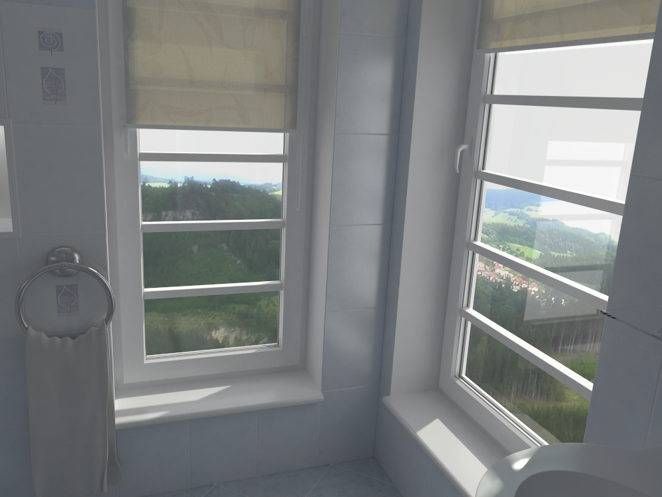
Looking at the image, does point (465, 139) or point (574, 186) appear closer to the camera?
point (574, 186)

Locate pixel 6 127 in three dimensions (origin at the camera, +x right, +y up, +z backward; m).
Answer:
(-0.94, 0.35, -1.73)

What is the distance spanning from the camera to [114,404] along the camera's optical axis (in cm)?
205

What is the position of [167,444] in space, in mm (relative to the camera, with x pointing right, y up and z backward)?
(-596, -714, -2154)

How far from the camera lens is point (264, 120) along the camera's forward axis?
2.15 meters

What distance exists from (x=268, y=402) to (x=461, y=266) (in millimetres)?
878

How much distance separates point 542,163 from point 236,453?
1519mm

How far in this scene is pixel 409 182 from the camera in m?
2.11

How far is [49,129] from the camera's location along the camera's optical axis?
5.80ft

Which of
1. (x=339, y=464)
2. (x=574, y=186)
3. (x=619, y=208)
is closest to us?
(x=619, y=208)

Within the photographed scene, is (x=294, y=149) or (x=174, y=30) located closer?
(x=174, y=30)

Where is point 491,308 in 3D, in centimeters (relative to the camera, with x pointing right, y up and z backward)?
(55, -21, -201)

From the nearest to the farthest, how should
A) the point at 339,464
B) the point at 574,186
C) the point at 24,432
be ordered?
1. the point at 574,186
2. the point at 24,432
3. the point at 339,464

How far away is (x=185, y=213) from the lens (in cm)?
217

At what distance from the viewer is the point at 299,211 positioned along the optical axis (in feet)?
7.54

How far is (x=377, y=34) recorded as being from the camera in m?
2.03

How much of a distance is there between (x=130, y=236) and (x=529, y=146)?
138cm

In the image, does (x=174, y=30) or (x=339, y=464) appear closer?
(x=174, y=30)

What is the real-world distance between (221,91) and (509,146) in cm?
100

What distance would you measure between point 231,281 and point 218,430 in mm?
558

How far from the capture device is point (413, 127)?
2.06m

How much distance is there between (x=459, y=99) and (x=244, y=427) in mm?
1447

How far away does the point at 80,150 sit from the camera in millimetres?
1812
